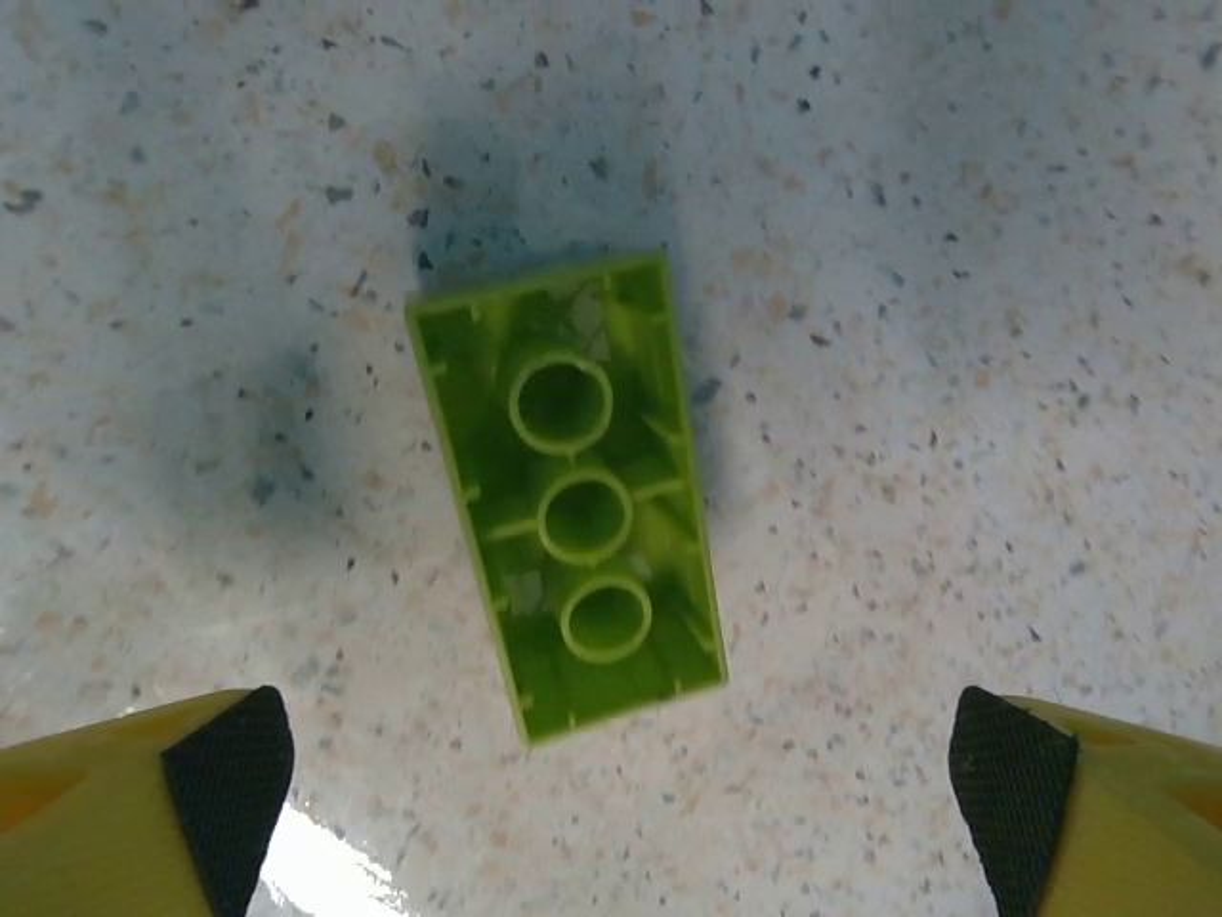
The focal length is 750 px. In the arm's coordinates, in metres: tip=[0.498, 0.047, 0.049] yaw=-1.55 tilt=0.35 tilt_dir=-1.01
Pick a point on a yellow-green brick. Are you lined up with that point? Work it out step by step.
Yellow-green brick: at (569, 516)
Where the gripper would land: (588, 662)
Offset right in the image ≈ -0.002 m
Offset up in the image ≈ 0.021 m
Image right, in the arm's axes = (cos(yaw), sin(yaw)) = (cos(-1.55), sin(-1.55)) = (0.021, -1.000)
Image up, in the arm's axes = (-sin(yaw), cos(yaw)) = (1.000, 0.021)
Move = offset right × image right + offset up × image up = -0.002 × (0.021, -1.000) + 0.021 × (1.000, 0.021) = (0.021, 0.002) m
Goal = tip + move = (0.498, 0.047) + (0.021, 0.002) = (0.519, 0.049) m
Distance to move = √(0.021² + 0.002²) = 0.021 m
Lined up (within 0.02 m)? 0.021 ≥ 0.02, so no
